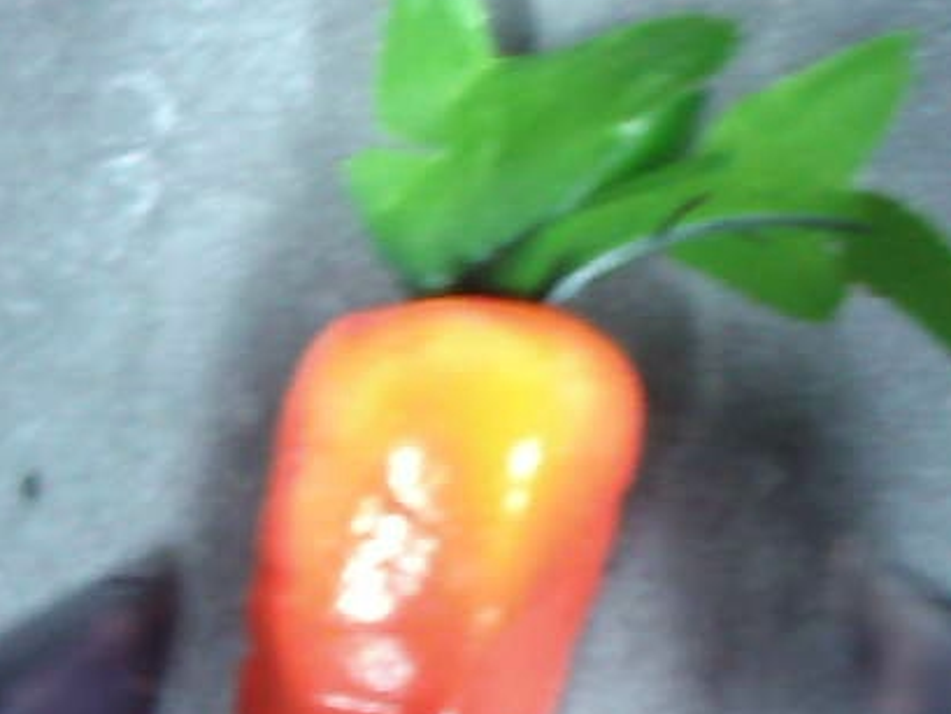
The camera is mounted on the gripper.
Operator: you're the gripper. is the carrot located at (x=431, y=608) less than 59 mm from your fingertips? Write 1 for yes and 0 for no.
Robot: 1
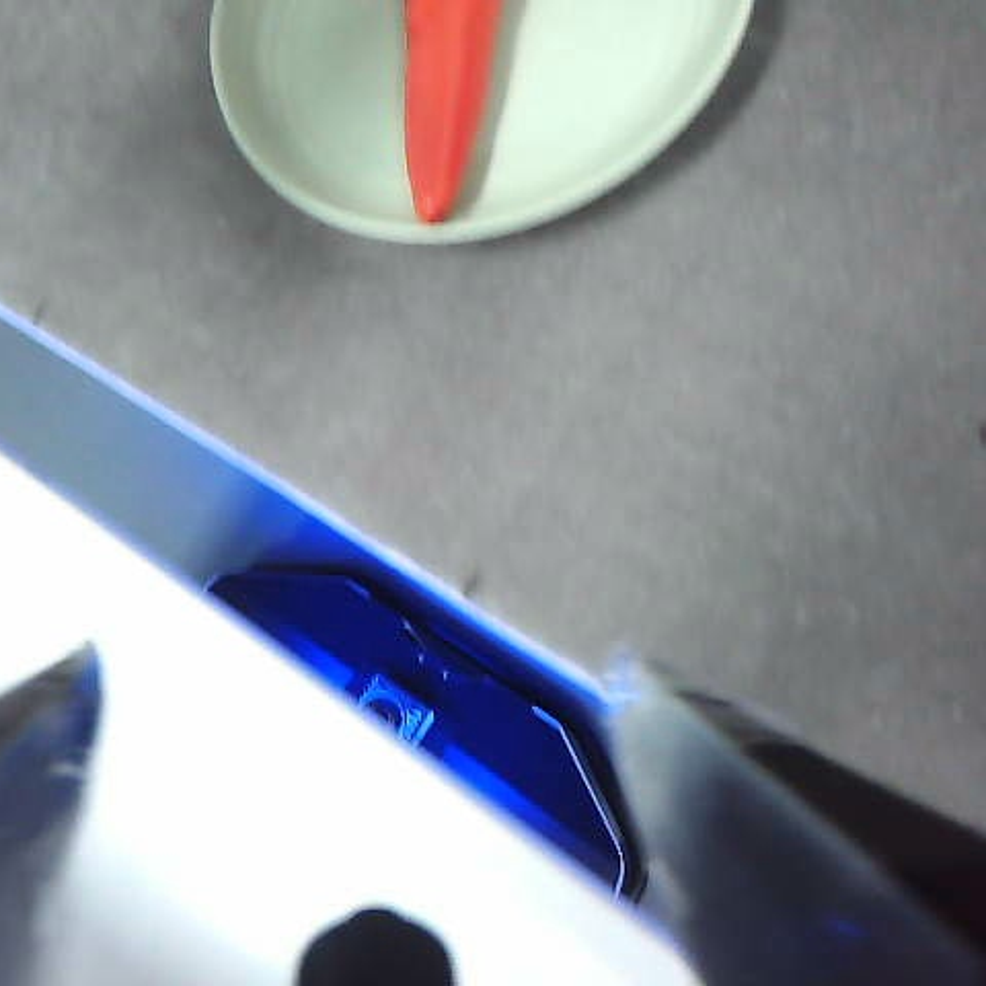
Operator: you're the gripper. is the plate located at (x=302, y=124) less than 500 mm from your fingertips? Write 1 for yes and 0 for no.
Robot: 1
